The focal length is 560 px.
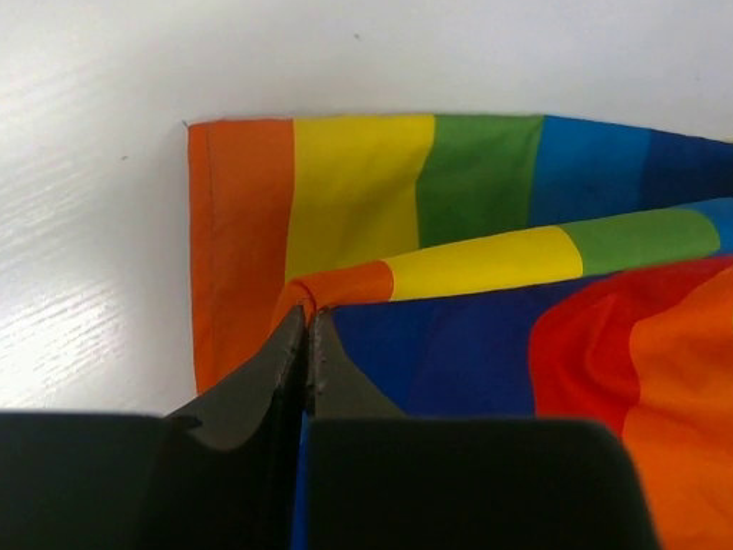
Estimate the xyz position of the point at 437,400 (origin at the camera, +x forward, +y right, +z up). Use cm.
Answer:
(25.8, 3.2, -5.6)

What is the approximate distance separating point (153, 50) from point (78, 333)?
131mm

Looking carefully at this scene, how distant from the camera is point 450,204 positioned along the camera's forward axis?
288mm

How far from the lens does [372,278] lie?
153 millimetres

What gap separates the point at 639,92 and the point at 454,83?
12.0 cm

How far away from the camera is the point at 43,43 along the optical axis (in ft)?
0.742

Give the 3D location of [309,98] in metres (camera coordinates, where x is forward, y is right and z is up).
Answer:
(0.267, -0.027, 0.085)

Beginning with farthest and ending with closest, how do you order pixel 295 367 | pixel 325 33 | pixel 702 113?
pixel 702 113 > pixel 325 33 > pixel 295 367

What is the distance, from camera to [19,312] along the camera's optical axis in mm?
234

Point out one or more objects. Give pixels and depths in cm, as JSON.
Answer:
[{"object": "shorts", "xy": [474, 334], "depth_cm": 27.0}]

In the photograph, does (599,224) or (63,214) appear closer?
(599,224)

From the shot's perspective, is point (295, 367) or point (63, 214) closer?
point (295, 367)

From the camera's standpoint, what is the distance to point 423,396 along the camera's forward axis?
256 mm

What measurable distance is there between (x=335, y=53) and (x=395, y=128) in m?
0.047

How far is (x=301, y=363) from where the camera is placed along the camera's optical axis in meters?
0.107

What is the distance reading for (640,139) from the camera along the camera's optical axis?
12.38 inches

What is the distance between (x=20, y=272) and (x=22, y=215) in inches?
0.98

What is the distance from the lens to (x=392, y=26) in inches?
10.95
